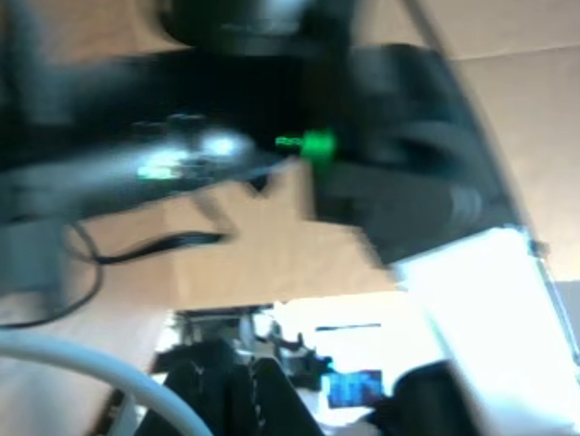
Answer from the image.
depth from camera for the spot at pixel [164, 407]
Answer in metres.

0.070 metres

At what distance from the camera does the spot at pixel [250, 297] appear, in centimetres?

107.4 centimetres

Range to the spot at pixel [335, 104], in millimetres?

195 millimetres

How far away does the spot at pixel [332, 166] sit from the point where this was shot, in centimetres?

19.2 centimetres

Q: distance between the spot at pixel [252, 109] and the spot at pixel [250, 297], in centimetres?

89.8 centimetres

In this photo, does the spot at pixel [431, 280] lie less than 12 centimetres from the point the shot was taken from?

No

